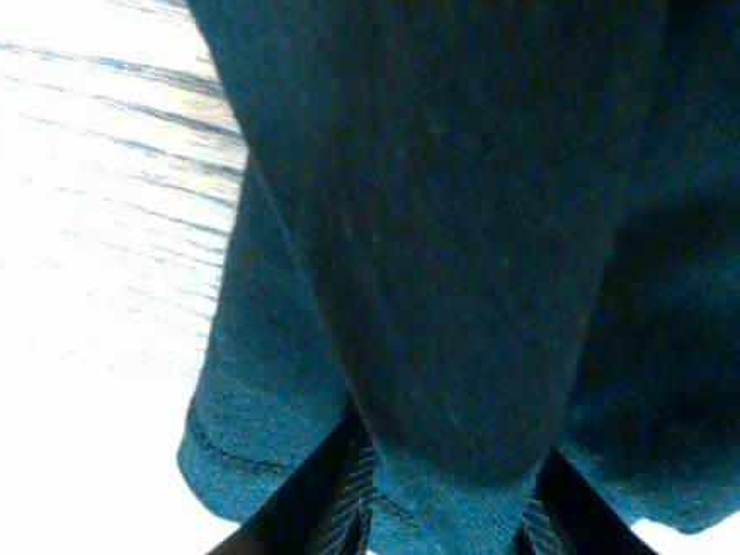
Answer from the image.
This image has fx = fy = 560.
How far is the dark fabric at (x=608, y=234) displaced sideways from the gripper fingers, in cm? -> 2.1 centimeters to the right, roughly.
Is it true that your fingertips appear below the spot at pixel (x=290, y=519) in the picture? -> No.
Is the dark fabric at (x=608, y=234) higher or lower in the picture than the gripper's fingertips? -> The dark fabric at (x=608, y=234) is higher in the picture.
